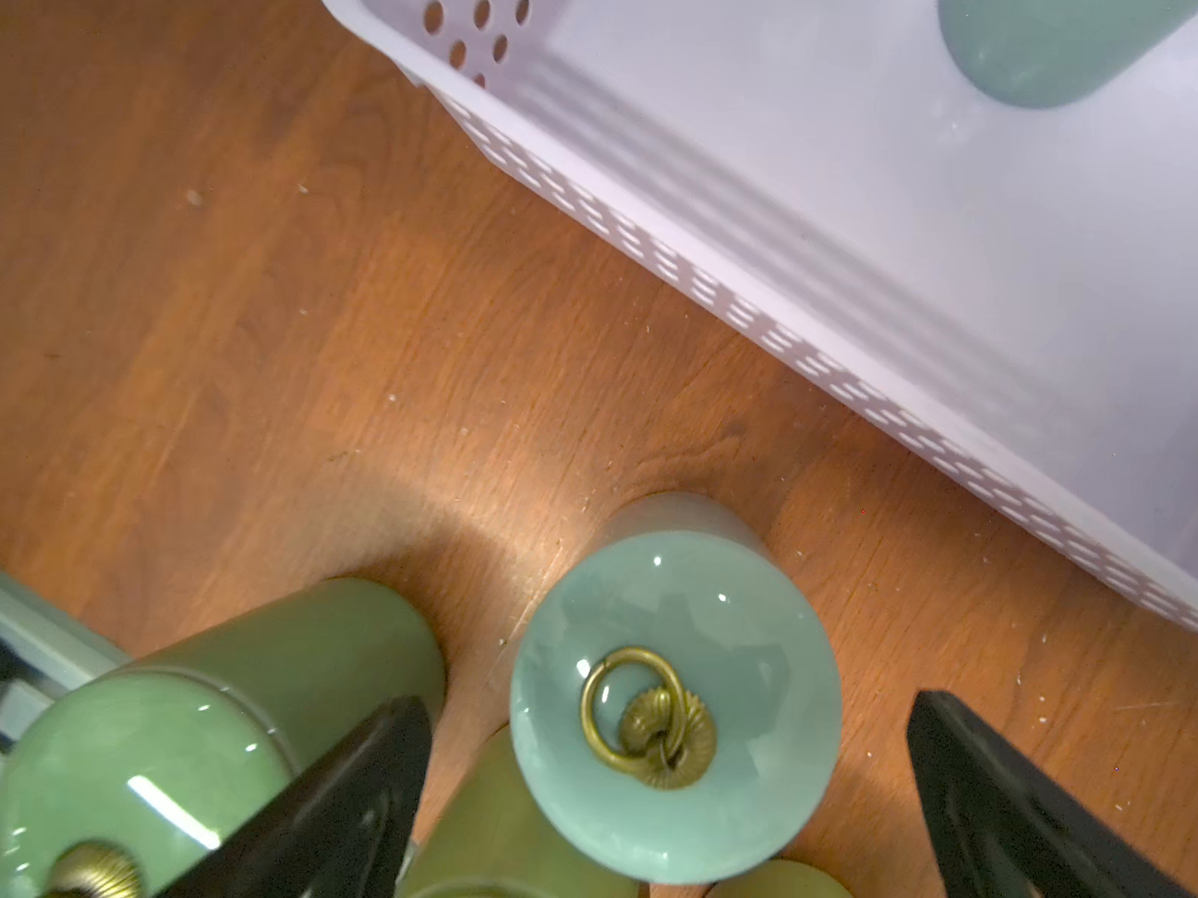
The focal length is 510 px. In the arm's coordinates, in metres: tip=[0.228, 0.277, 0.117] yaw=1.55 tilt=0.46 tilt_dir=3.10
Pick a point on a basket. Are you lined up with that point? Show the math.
Basket: pixel (1106, 292)
Going straight down, the gripper lands at: (675, 695)
Gap right in the picture ≈ 0.167 m
Gap up in the picture ≈ 0.105 m
Picture right, in the arm's axes = (cos(yaw), sin(yaw)) = (cos(1.55), sin(1.55)) = (0.021, 1.000)
Picture up, in the arm's axes = (-sin(yaw), cos(yaw)) = (-1.000, 0.021)
Move = gap right × picture right + gap up × picture up = 0.167 × (0.021, 1.000) + 0.105 × (-1.000, 0.021) = (-0.101, 0.169) m
Goal = tip + move = (0.228, 0.277) + (-0.101, 0.169) = (0.127, 0.446) m
Length of the move = √((-0.101)² + 0.169²) = 0.197 m
Lined up (within 0.02 m)? 0.197 ≥ 0.02, so no
